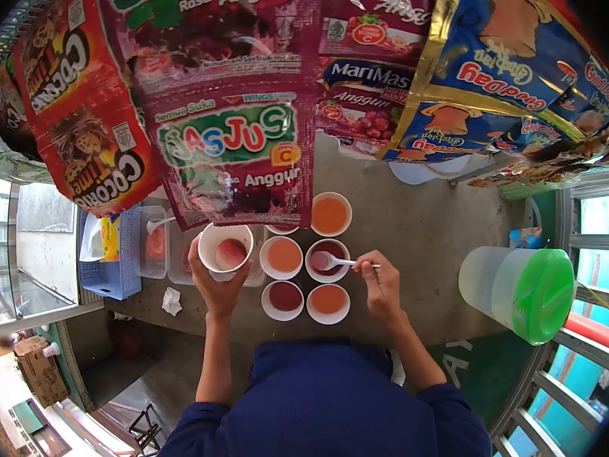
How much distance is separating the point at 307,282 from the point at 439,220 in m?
0.32

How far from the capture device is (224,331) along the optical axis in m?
0.32

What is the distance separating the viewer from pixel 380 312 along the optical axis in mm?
310

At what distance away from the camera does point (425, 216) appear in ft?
1.51

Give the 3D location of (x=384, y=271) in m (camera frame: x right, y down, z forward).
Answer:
(0.113, 0.059, 0.312)

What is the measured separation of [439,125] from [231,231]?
1.007 ft

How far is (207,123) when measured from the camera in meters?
0.08

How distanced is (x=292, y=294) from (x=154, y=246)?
363 millimetres

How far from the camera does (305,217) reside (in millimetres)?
123

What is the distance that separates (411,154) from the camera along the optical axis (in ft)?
0.62

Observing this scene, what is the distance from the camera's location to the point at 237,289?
0.32m

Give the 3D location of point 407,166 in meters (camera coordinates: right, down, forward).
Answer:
(0.174, -0.105, 0.358)

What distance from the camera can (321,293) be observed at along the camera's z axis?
0.61 m

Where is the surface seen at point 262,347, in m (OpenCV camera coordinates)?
(-0.090, 0.260, 0.460)

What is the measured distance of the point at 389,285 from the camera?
1.029ft
